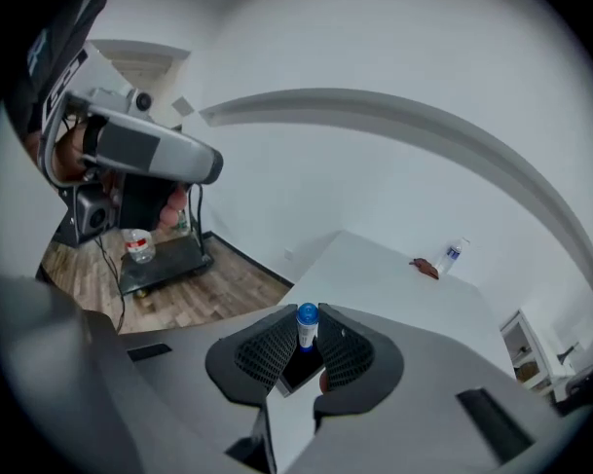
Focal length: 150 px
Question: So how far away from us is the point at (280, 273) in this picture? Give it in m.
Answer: 1.176 meters.

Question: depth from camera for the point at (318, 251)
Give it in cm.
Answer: Estimated at 91.0 centimeters.

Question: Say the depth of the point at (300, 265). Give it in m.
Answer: Roughly 1.035 meters from the viewpoint.

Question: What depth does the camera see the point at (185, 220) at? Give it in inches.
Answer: It's 56.2 inches away.

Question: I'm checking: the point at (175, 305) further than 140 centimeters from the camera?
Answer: No.

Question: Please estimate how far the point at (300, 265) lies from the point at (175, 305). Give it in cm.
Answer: Somewhere around 92.5 centimeters.

